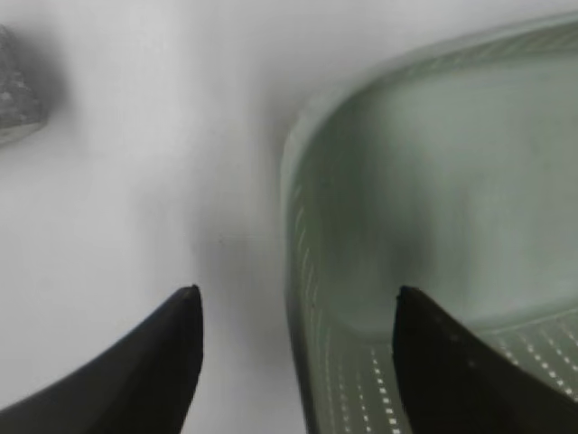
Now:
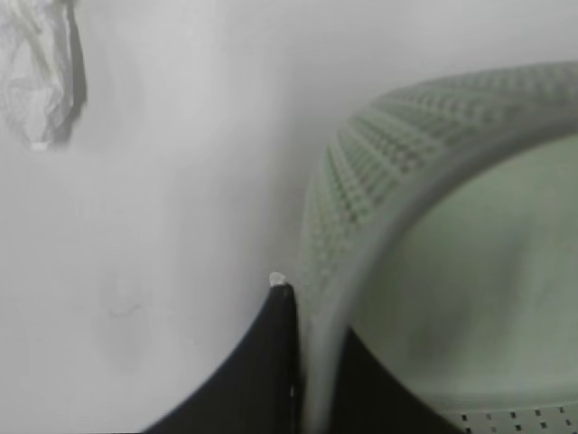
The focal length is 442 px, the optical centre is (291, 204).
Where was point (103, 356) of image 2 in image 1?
out of view
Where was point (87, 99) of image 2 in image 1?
out of view
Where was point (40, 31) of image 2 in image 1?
out of view
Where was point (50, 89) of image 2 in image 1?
out of view
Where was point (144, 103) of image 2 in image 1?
out of view
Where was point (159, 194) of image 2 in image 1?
out of view
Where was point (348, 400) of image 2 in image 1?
on the gripper
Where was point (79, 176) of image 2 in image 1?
out of view
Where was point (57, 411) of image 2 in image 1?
out of view
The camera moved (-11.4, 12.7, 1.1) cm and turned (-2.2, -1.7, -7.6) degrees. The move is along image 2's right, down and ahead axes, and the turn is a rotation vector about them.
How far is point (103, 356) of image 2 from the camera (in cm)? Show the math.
In image 1: out of view, so can't triangulate
Estimated depth ≈ 25.1 cm
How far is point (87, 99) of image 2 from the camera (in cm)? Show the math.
In image 1: out of view, so can't triangulate
Estimated depth ≈ 20.7 cm
